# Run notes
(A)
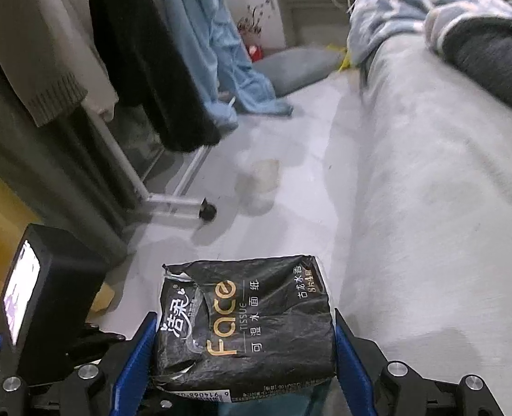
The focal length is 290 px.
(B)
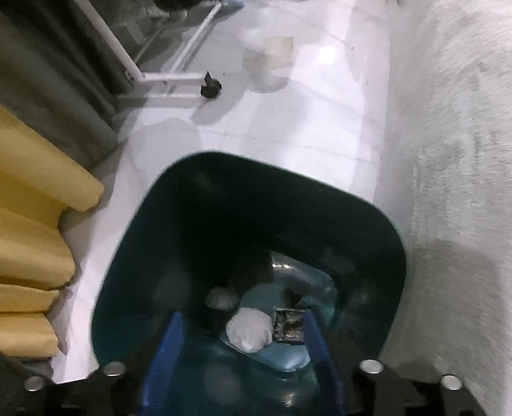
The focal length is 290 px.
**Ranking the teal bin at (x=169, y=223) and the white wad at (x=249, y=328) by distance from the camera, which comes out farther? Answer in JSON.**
{"estimate": "white wad"}

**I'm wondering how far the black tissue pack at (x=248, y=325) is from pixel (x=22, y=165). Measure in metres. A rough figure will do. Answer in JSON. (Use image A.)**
{"estimate_m": 0.57}

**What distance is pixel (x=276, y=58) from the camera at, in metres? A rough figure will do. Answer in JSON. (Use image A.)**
{"estimate_m": 1.23}

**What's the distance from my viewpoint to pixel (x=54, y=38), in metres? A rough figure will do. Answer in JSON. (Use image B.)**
{"estimate_m": 0.43}

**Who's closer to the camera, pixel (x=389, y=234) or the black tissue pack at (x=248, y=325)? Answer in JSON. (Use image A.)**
{"estimate": "black tissue pack at (x=248, y=325)"}

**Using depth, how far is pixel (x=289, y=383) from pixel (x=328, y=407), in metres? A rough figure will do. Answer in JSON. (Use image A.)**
{"estimate_m": 0.13}

